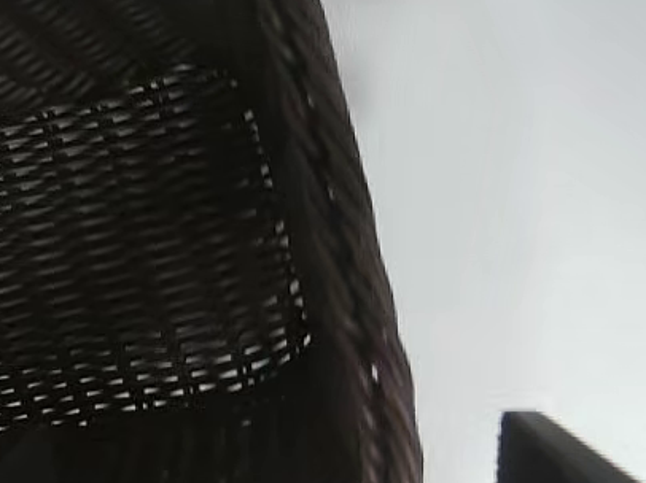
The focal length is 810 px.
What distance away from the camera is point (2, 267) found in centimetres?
33.3

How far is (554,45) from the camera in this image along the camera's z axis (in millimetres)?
340

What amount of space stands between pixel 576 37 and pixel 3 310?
0.258 m

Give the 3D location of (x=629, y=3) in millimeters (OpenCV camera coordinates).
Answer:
(120, -94, 338)

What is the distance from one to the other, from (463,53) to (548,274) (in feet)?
0.316

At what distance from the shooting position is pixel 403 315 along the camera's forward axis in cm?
33.7

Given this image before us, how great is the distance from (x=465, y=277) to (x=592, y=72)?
95 mm

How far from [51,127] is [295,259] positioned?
0.374 feet

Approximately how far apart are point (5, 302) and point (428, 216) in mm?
179

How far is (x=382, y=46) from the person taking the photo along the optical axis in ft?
1.137

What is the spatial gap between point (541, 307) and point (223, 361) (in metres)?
0.129

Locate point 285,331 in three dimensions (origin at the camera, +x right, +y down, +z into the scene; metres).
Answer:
(-0.015, 0.036, 0.321)

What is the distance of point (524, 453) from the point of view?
11.1 cm

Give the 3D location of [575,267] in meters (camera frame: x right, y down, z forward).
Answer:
(0.100, 0.011, 0.334)

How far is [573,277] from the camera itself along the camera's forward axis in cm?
33.4

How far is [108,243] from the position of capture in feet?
1.076

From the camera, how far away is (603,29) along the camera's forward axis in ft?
1.111

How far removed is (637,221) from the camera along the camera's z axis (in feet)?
1.093
